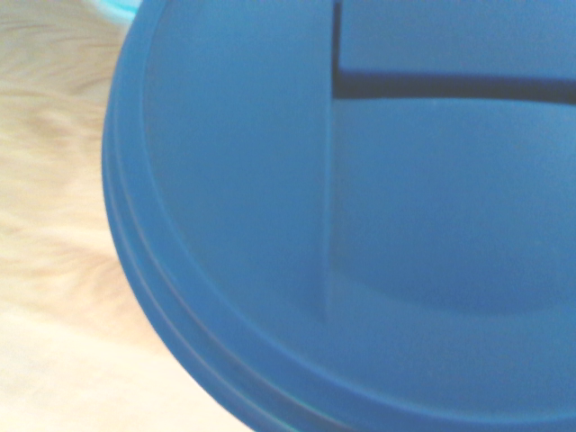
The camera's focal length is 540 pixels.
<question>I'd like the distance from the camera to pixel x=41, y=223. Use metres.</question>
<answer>About 0.352 m.</answer>
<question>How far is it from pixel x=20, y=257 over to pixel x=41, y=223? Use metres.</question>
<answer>About 0.025 m.</answer>
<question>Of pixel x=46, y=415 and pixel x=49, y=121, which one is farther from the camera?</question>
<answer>Pixel x=49, y=121.</answer>
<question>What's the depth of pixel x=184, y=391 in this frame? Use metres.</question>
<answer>About 0.323 m.</answer>
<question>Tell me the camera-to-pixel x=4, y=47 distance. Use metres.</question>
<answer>About 0.395 m.</answer>
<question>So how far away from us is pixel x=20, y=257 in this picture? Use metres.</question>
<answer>About 0.345 m.</answer>
